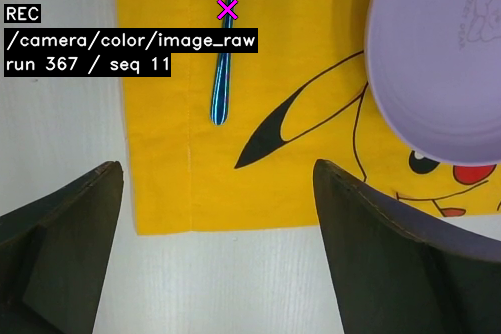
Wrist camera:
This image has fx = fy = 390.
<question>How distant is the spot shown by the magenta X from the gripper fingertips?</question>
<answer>From the end effector fingertips to the spot shown by the magenta X it is 12.1 cm.</answer>
